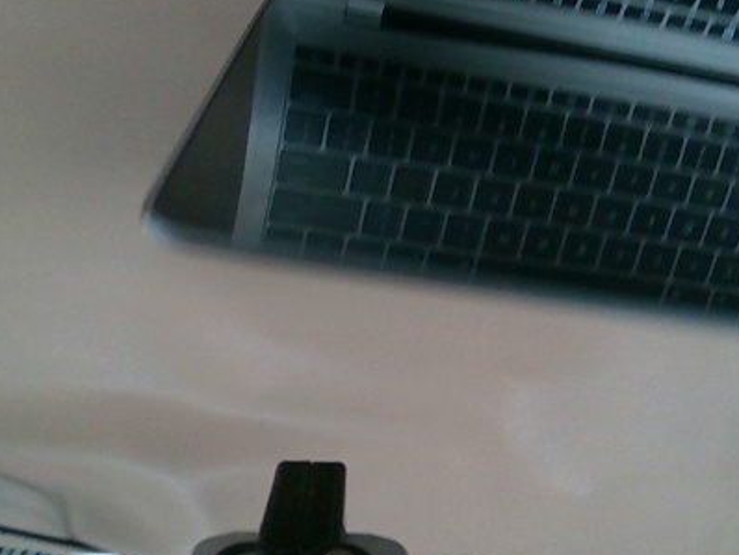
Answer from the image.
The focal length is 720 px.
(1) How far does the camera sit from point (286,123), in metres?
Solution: 0.316 metres
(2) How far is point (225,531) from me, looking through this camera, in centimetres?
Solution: 59.2 centimetres
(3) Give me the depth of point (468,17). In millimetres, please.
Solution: 296 millimetres
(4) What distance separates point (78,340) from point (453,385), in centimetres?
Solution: 23.5 centimetres
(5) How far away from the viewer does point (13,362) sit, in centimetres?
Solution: 45.6 centimetres
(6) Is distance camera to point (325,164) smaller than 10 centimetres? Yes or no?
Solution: No
